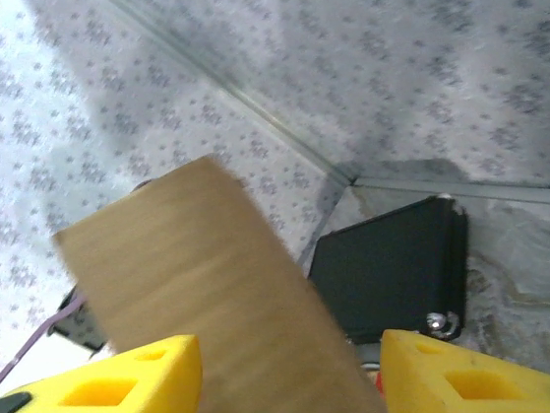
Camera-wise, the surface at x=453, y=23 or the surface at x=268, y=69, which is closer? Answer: The surface at x=453, y=23.
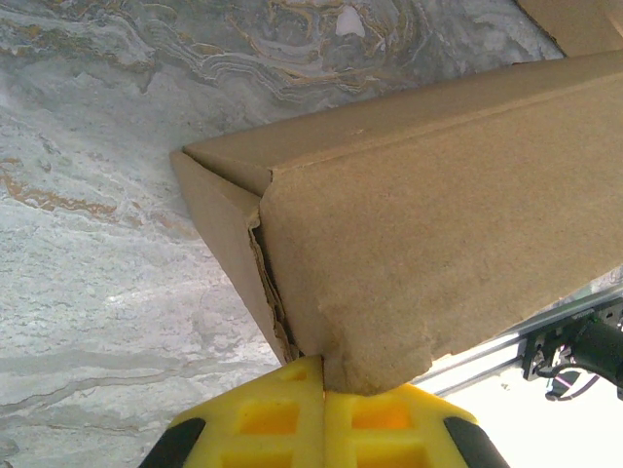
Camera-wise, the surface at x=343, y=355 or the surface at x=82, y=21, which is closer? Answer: The surface at x=343, y=355.
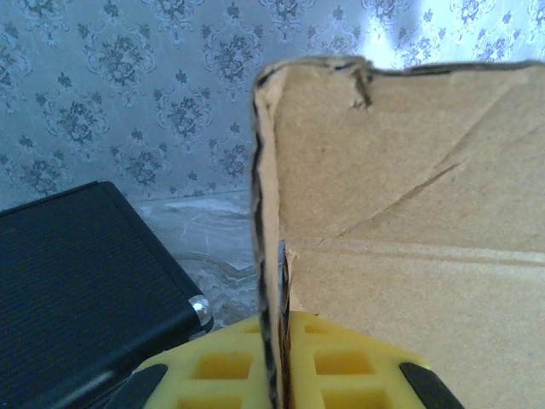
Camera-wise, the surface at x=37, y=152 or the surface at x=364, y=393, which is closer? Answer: The surface at x=364, y=393.
